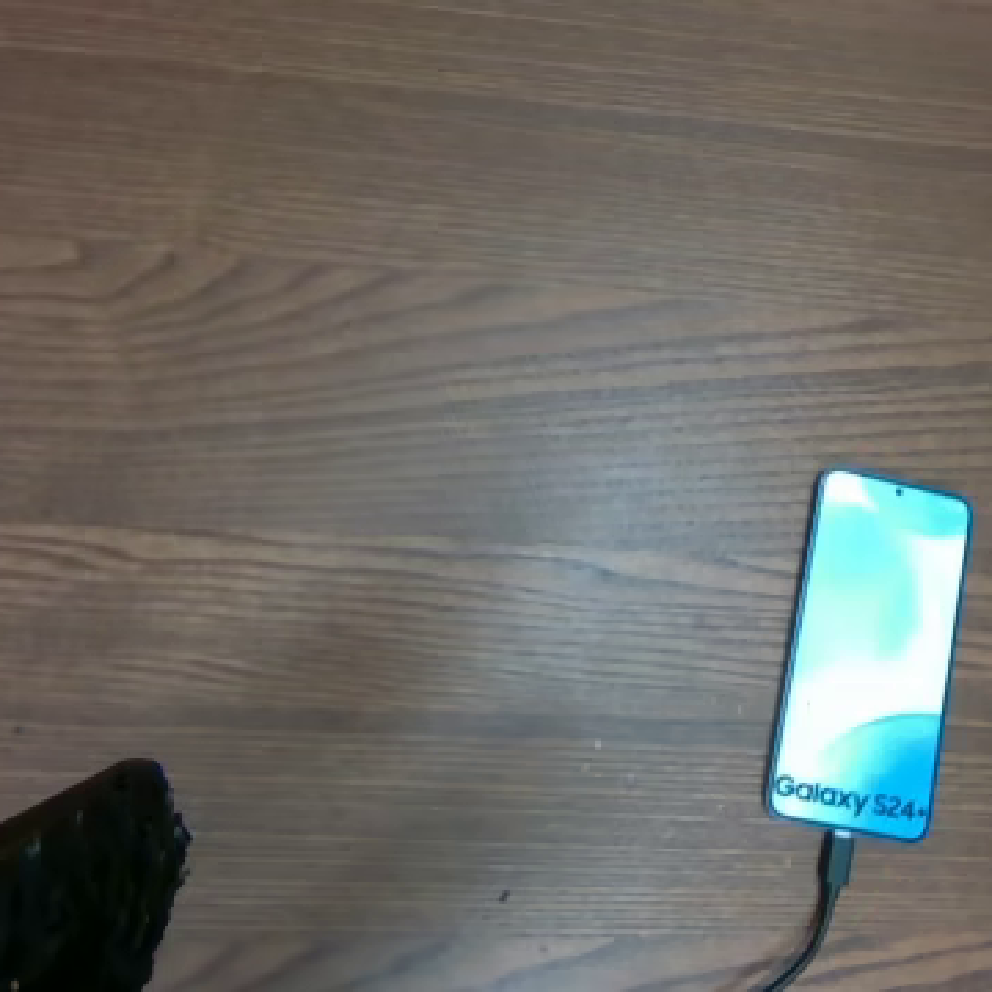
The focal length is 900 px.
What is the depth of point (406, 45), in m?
0.420
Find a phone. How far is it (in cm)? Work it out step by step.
Location: (885, 552)
Opposite edges: (845, 829), (899, 483)
Size in pixels = sqrt((899 - 845)^2 + (829 - 483)^2) = 350 px
Actual size ≈ 15.6 cm
Depth = focal length * actual size / size in pixels = 900 * 15.6 / 350 = 40.1 cm
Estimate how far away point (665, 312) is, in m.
0.419
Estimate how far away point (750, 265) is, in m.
0.429
